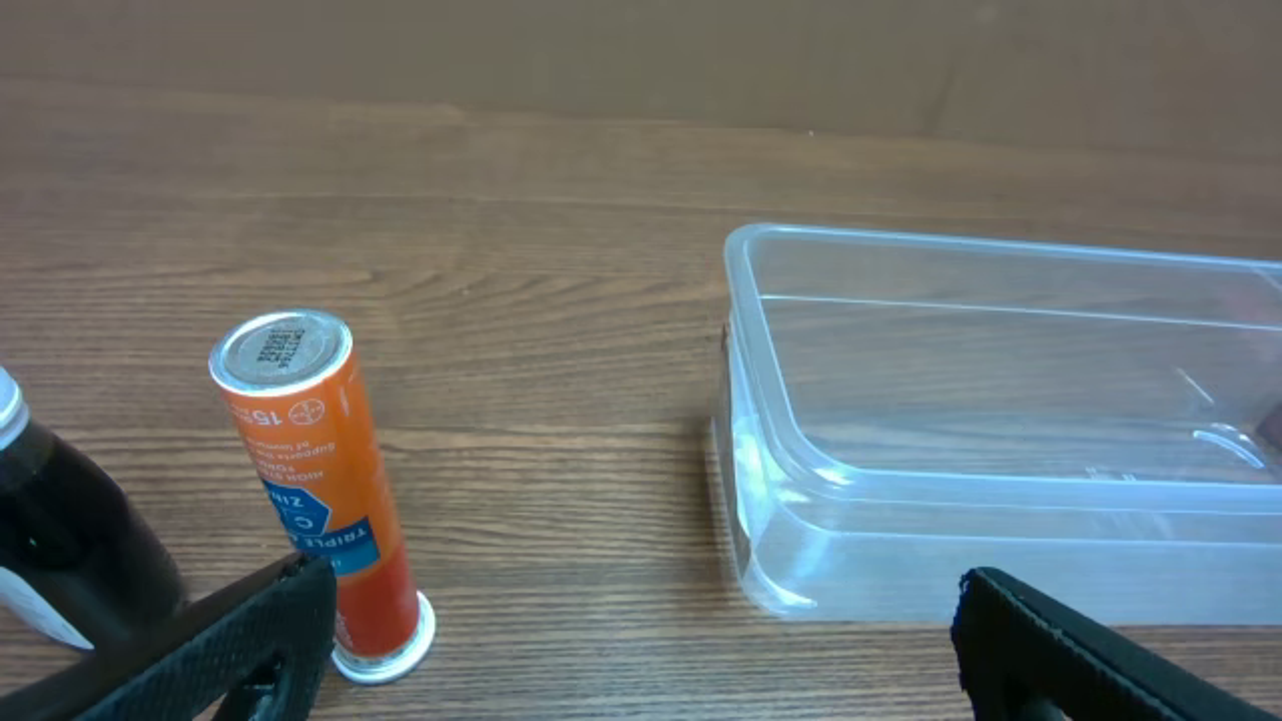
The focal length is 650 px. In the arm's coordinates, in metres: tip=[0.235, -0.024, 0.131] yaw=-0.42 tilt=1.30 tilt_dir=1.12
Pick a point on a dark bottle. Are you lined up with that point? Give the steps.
Dark bottle: pixel (91, 583)
Spot straight below the gripper: below the image
Gap right in the image ≈ -0.141 m
Gap up in the image ≈ 0.043 m
Image right, in the arm's axes = (cos(yaw), sin(yaw)) = (cos(-0.42), sin(-0.42)) = (0.913, -0.408)
Image up, in the arm's axes = (-sin(yaw), cos(yaw)) = (0.408, 0.913)
Move = gap right × image right + gap up × image up = -0.141 × (0.913, -0.408) + 0.043 × (0.408, 0.913) = (-0.111, 0.097) m
Goal = tip + move = (0.235, -0.024) + (-0.111, 0.097) = (0.124, 0.073) m
Length of the move = √((-0.111)² + 0.097²) = 0.147 m
Lined up (within 0.02 m)? 0.147 ≥ 0.02, so no
